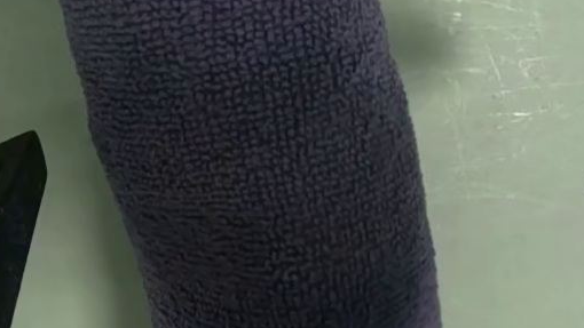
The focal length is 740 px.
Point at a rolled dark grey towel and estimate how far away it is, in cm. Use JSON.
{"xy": [261, 224], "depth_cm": 11.2}
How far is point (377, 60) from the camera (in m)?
0.113
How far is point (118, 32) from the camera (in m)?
0.104
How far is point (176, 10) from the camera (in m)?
0.101
